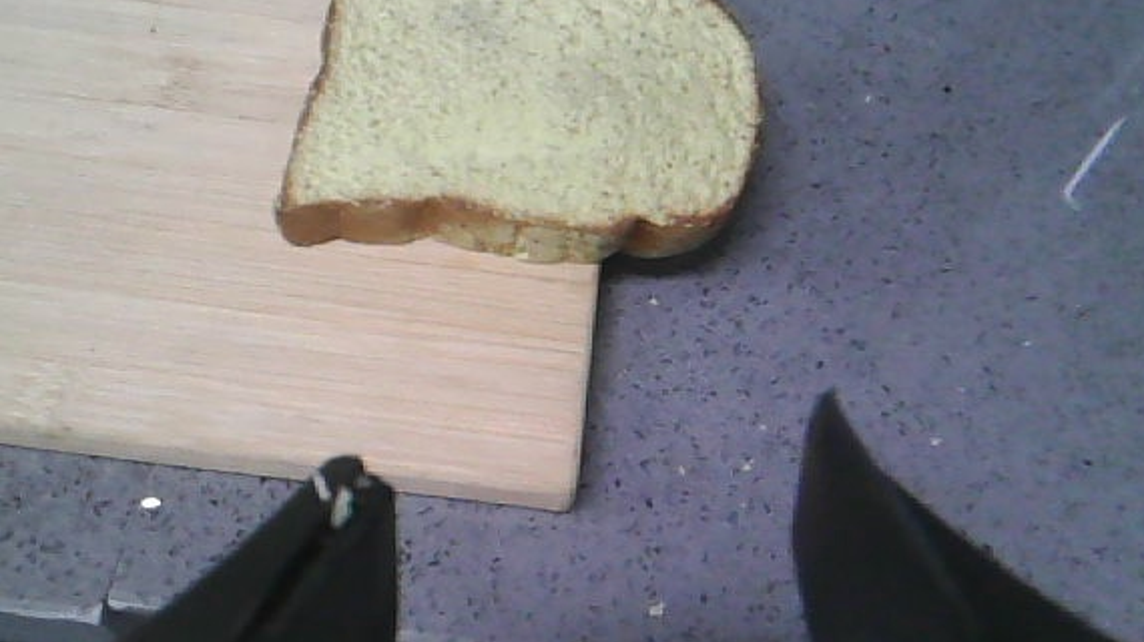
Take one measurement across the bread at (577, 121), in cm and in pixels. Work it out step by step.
Actual size ≈ 13.8 cm
Edges: (312, 89), (756, 144)
Size in pixels = √((756 − 312)² + (144 − 89)²) = 447 px
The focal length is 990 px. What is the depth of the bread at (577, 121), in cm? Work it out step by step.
Depth = focal length × actual size / size in pixels = 990 × 13.8 / 447 = 30.6 cm
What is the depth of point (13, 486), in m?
0.267
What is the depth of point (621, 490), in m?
0.276
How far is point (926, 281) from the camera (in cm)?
31.9
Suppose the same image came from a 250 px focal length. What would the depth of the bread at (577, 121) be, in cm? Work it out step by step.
Depth = focal length × actual size / size in pixels = 250 × 13.8 / 447 = 7.7 cm
